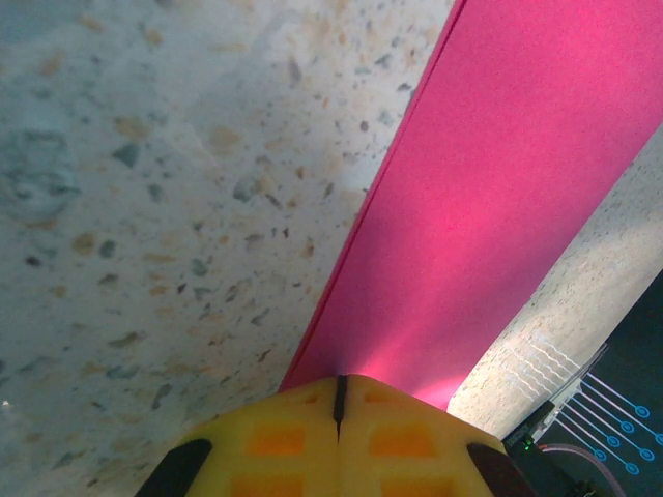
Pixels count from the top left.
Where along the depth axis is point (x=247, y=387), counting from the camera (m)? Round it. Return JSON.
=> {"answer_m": 0.07}
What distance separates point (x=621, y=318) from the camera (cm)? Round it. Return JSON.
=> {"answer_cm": 52}
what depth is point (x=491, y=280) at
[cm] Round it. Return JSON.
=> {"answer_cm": 12}
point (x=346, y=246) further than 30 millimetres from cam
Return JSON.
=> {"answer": true}
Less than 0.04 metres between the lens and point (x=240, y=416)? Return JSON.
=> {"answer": false}
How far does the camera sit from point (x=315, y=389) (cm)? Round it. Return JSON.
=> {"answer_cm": 8}
